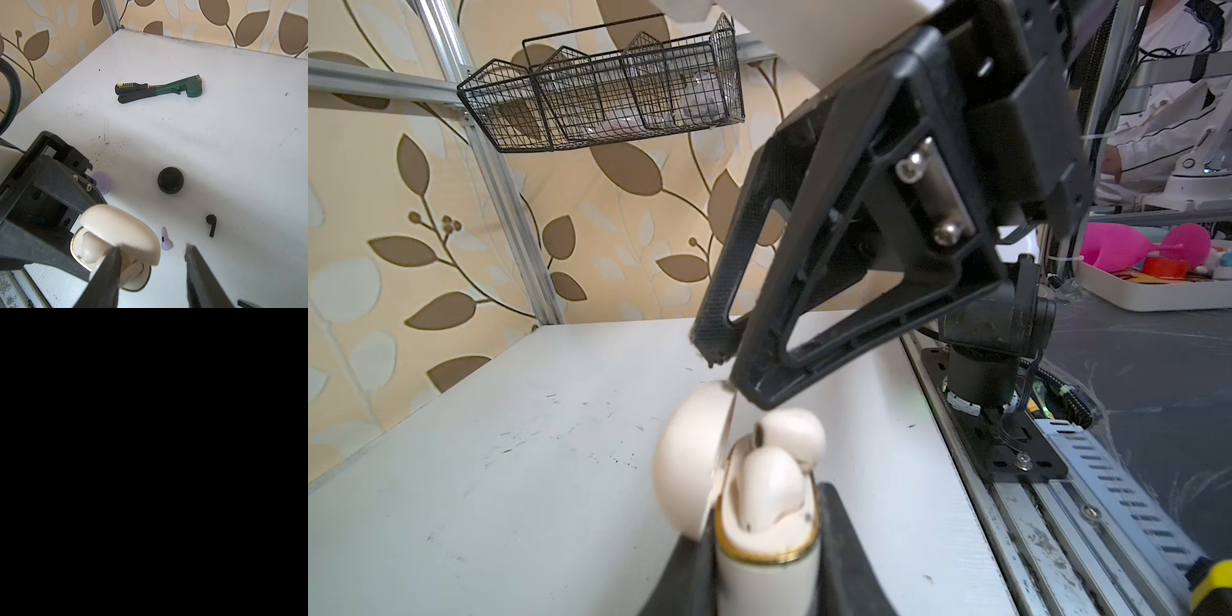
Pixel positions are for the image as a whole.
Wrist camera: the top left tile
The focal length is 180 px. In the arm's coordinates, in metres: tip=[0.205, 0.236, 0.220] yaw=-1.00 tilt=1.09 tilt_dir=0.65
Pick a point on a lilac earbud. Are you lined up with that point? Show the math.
Lilac earbud: at (166, 240)
Where the gripper would land if lowered vertically: (152, 257)
Error right in the image ≈ -0.008 m (measured parallel to the ground, though from here the point appears right of the landing spot)
Error up in the image ≈ 0.045 m
Image right, in the arm's axes = (cos(yaw), sin(yaw)) = (cos(-1.00), sin(-1.00)) = (0.540, -0.841)
Image up, in the arm's axes = (-sin(yaw), cos(yaw)) = (0.841, 0.540)
Move = error right · image right + error up · image up = -0.008 · (0.540, -0.841) + 0.045 · (0.841, 0.540) = (0.034, 0.031) m
New position = tip + move = (0.205, 0.236) + (0.034, 0.031) = (0.239, 0.267) m
Length of the move = √(0.034² + 0.031²) = 0.046 m
Lined up (within 0.02 m)? 0.046 ≥ 0.02, so no
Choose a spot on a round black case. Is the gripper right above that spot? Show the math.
Round black case: at (170, 179)
Where the gripper would land if lowered vertically: (152, 257)
Error right in the image ≈ 0.006 m
Error up in the image ≈ 0.140 m
Image right, in the arm's axes = (cos(yaw), sin(yaw)) = (cos(-1.00), sin(-1.00)) = (0.540, -0.841)
Image up, in the arm's axes = (-sin(yaw), cos(yaw)) = (0.841, 0.540)
Move = error right · image right + error up · image up = 0.006 · (0.540, -0.841) + 0.140 · (0.841, 0.540) = (0.121, 0.071) m
New position = tip + move = (0.205, 0.236) + (0.121, 0.071) = (0.326, 0.307) m
Length of the move = √(0.121² + 0.071²) = 0.140 m
Lined up (within 0.02 m)? 0.140 ≥ 0.02, so no
